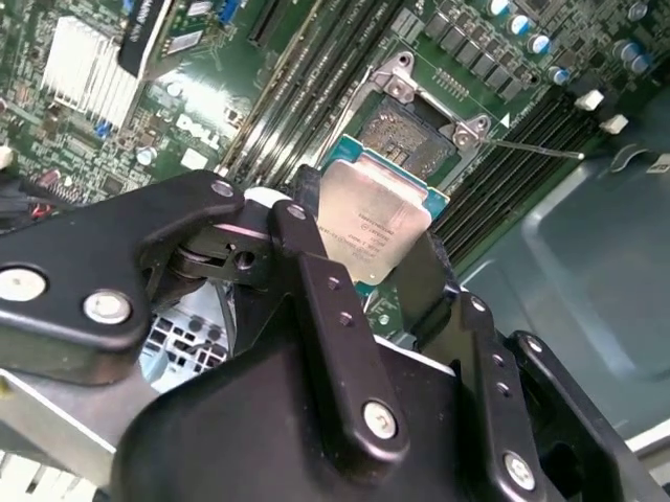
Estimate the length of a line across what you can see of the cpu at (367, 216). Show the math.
True span: about 4.1 cm
Edges: (320, 185), (412, 246)
Span in pixels = sqrt((412 - 320)^2 + (246 - 185)^2) = 110 px
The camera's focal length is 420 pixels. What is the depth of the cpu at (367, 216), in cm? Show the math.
Depth = focal length * true span / span in pixels = 420 * 4.1 / 110 = 15.7 cm
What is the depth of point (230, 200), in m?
0.103
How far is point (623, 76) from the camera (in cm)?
21.4
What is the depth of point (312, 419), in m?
0.064
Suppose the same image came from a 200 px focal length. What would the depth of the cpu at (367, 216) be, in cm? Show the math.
Depth = focal length * true span / span in pixels = 200 * 4.1 / 110 = 7.5 cm
